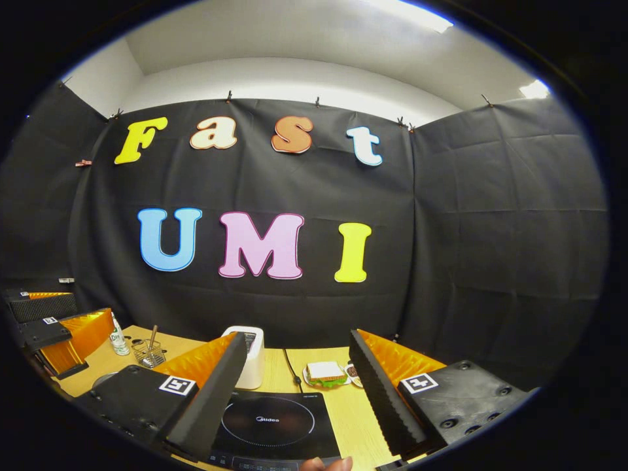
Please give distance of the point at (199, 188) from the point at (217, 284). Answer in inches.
19.9 in

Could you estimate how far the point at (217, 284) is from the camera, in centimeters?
83.2 cm

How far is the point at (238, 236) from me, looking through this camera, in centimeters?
87.1 cm

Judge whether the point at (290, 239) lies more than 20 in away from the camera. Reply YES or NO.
YES

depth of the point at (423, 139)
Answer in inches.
41.2 in

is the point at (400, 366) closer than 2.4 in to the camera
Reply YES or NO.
NO

